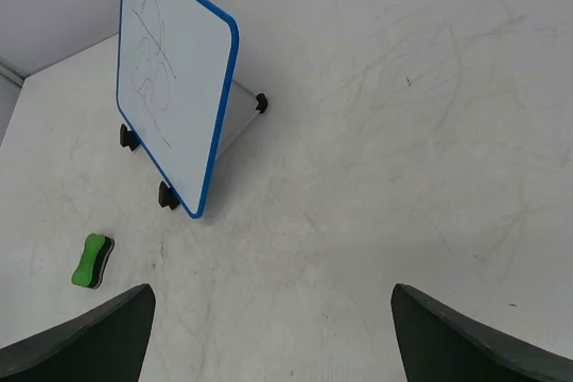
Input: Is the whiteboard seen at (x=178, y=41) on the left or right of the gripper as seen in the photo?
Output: Left
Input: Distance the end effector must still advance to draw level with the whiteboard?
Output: 34.7cm
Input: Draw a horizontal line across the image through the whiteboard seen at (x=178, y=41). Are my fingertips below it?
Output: Yes
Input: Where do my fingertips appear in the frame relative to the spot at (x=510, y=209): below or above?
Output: Below
